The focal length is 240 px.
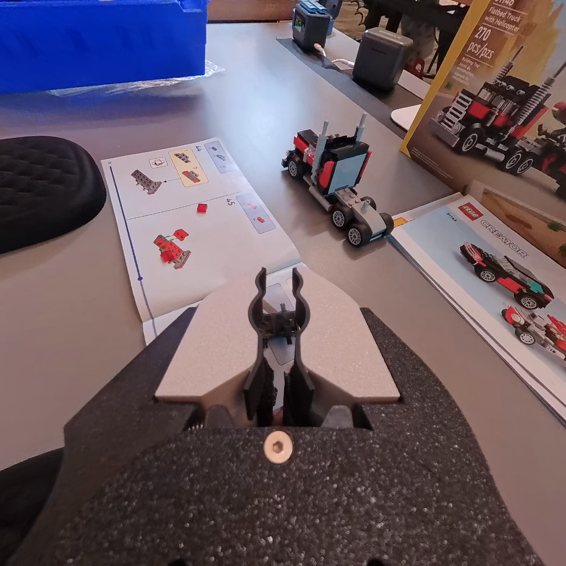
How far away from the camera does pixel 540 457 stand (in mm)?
141

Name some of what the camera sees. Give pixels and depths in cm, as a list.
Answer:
- built truck cab [333,180]: 21.0 cm
- open instruction booklet [195,214]: 21.7 cm

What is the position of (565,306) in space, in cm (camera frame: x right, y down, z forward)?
(23.7, 2.0, 19.9)

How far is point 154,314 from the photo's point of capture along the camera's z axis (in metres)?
0.17

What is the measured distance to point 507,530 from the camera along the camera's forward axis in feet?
0.14

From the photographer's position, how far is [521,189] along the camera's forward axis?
225 millimetres

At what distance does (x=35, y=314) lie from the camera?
0.515 feet

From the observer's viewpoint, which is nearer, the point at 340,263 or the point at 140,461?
the point at 140,461

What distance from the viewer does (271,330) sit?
0.16 metres

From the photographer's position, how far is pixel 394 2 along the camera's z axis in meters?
1.47

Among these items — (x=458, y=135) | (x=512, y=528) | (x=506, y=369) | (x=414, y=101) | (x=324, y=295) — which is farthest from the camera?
(x=414, y=101)

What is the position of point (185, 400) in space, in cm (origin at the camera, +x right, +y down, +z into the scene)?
(-2.6, 3.1, 6.3)

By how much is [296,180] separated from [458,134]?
0.576 feet

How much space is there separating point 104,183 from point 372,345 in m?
0.28

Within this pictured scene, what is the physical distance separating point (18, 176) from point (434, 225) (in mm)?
369

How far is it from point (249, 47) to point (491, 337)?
23.61 inches

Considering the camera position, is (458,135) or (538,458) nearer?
(538,458)

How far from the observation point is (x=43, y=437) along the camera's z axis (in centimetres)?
12.4
